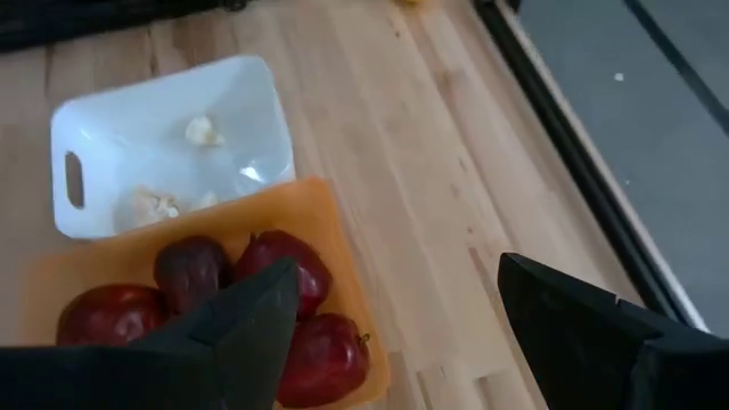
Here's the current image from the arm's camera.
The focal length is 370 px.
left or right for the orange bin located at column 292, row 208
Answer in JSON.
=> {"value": "left"}
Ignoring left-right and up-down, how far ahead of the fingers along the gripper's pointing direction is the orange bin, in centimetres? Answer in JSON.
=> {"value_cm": 22.6}
